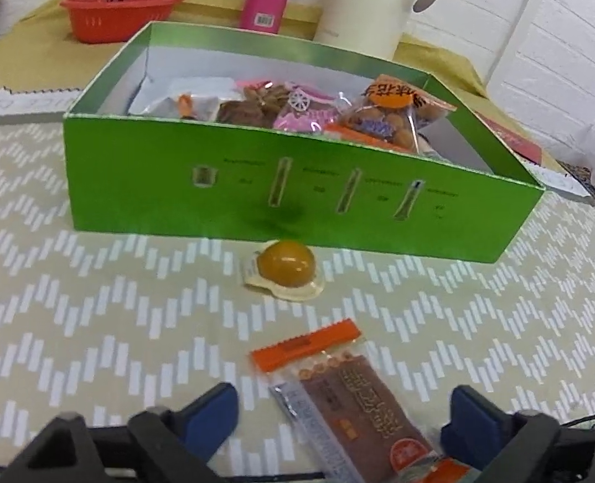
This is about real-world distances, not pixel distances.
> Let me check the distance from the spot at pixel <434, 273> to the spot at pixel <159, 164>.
17.3 centimeters
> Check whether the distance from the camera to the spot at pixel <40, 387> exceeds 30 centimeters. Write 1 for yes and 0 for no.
0
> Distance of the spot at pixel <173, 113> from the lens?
30.4 centimeters
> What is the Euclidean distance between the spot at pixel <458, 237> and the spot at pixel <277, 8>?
49.0 centimeters
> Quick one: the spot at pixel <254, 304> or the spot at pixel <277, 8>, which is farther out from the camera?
the spot at pixel <277, 8>
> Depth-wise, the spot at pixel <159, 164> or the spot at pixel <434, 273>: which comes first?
the spot at pixel <159, 164>
